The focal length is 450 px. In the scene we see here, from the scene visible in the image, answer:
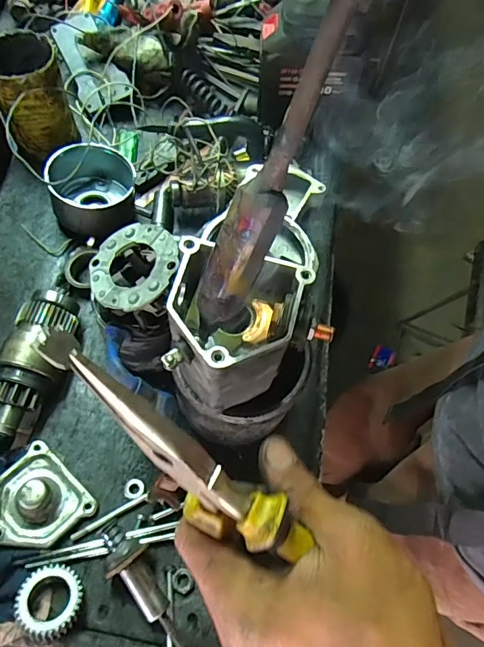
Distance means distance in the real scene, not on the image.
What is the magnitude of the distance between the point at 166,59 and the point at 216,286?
467 mm

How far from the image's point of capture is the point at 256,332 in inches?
10.48

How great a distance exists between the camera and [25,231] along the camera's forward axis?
0.489m

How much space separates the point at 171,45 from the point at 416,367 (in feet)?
1.738

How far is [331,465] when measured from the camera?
3.389 feet

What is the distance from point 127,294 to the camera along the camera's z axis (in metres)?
0.332

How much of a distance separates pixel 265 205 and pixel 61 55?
52.6 centimetres

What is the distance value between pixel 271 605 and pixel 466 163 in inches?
84.77

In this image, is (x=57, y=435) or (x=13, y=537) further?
(x=57, y=435)

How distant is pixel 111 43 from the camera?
536 millimetres

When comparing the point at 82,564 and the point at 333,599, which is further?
the point at 82,564

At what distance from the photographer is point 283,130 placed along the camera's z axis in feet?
0.599

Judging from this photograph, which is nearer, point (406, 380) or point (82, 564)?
point (82, 564)

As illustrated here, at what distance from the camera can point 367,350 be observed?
4.641ft

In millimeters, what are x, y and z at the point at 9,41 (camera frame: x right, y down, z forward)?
(-245, -297, 461)

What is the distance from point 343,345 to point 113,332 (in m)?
1.147

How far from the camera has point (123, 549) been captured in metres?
0.353

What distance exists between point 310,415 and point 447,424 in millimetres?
133

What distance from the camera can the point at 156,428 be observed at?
0.170 meters

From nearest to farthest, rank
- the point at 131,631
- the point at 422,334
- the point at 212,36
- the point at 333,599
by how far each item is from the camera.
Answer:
the point at 333,599, the point at 131,631, the point at 212,36, the point at 422,334

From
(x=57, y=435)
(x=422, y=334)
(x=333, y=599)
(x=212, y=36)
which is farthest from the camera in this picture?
(x=422, y=334)

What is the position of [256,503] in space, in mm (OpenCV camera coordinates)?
(6, 78, 195)

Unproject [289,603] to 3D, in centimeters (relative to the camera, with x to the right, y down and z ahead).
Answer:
(2.0, 11.5, 18.5)
